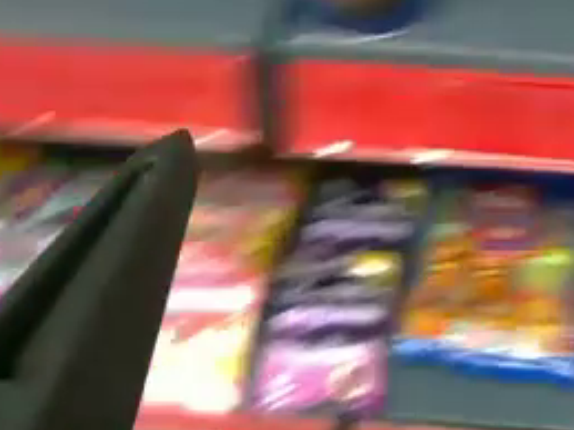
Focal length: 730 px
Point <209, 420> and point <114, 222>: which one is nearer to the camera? point <114, 222>
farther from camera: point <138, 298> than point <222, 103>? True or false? false
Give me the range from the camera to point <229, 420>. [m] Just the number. 0.668
